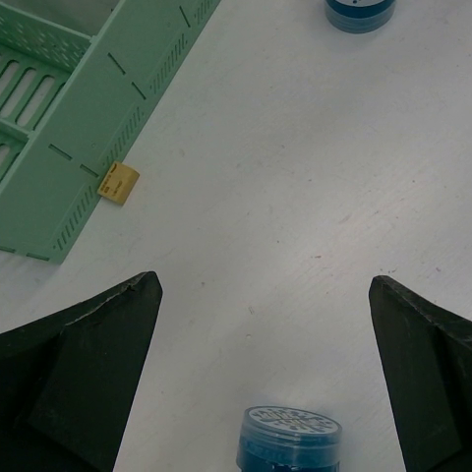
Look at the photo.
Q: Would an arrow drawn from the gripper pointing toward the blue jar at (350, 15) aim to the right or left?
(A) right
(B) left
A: A
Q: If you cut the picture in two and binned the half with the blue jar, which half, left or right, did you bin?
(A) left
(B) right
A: B
